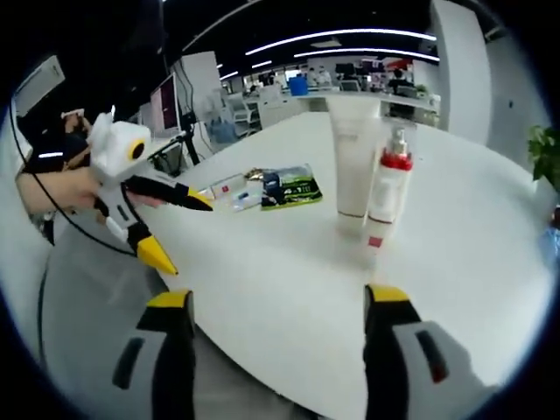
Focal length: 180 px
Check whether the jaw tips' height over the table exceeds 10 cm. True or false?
false

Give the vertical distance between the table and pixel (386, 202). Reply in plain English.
Its height is 10.1 cm.

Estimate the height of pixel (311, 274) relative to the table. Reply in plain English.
It's 0.0 cm up.

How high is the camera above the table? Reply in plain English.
It's 20.3 cm up.

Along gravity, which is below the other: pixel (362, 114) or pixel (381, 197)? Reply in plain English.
Pixel (381, 197) is lower.

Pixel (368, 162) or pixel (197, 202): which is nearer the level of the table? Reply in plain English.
It's pixel (197, 202).

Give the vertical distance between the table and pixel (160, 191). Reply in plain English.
Its height is 12.0 cm.

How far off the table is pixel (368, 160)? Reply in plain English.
It's 11.4 cm up.

